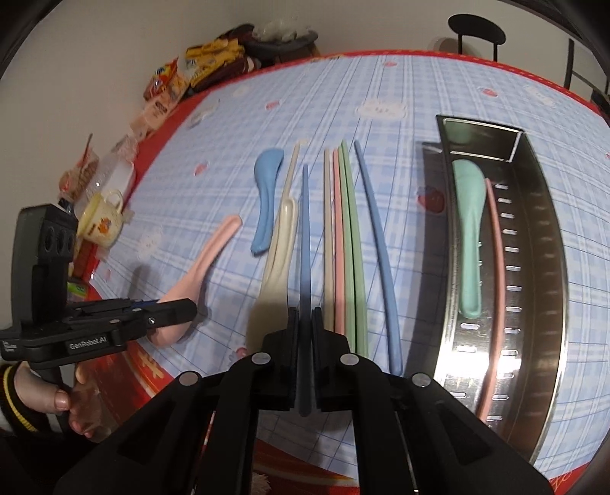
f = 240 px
Question: When you look at this picture and think about how far things are from the camera, which would you say is nearer, the spot at (204, 265) or the spot at (257, 386)?
Answer: When the spot at (204, 265) and the spot at (257, 386) are compared by distance to the camera, the closer is the spot at (257, 386).

Question: How far would I have to move to get from the spot at (162, 405) to the spot at (400, 187) in a straight line?
Answer: Measured in 3D, the distance from the spot at (162, 405) to the spot at (400, 187) is 21.9 cm.

Question: does the camera sit more than 8 cm from the spot at (355, 310)
Reply YES or NO.
Answer: YES.

Question: Estimate how far the spot at (355, 310) lies from the spot at (249, 367) in the physical scene.
Answer: Taking depth into account, the spot at (249, 367) and the spot at (355, 310) are 10.5 cm apart.

Question: Given the spot at (249, 367) and the spot at (278, 71), return the one closer to the camera.
Answer: Of the spot at (249, 367) and the spot at (278, 71), the lower depth value goes to the spot at (249, 367).

Question: Is distance camera to the spot at (162, 405) smaller than 3.1 cm? Reply YES or NO.
Answer: NO.

